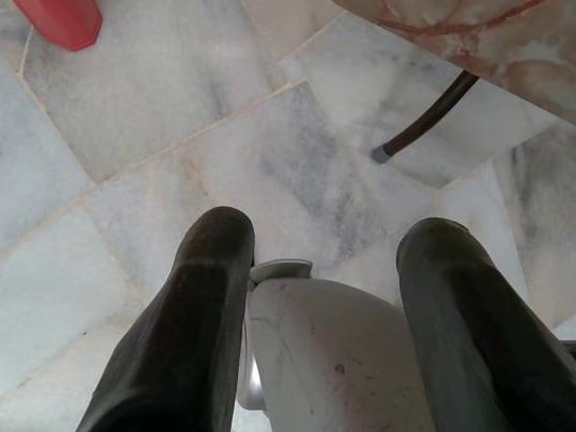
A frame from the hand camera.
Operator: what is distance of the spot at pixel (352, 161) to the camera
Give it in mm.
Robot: 669 millimeters
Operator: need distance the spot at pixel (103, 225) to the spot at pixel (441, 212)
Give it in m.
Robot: 0.515 meters
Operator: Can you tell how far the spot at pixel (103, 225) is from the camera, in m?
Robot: 0.603 meters
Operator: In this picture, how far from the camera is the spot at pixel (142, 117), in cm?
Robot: 61.1 centimeters
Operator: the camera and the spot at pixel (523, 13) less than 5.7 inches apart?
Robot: nope
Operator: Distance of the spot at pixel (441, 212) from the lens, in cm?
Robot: 70.0 centimeters
